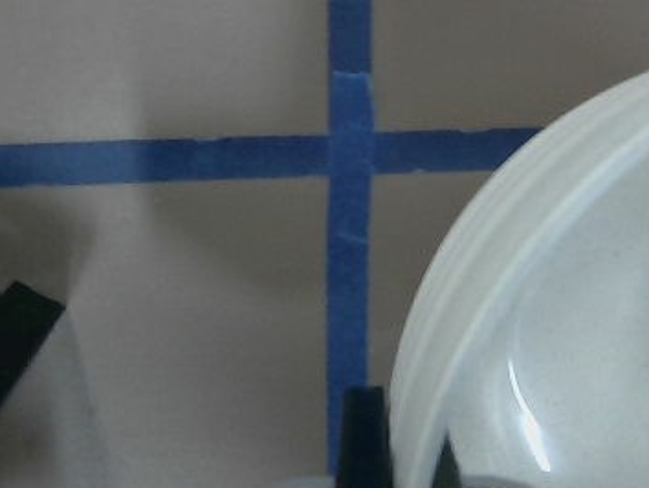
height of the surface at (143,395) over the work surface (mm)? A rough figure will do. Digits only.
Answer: 0
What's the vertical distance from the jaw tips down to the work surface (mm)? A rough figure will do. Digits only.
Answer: 44
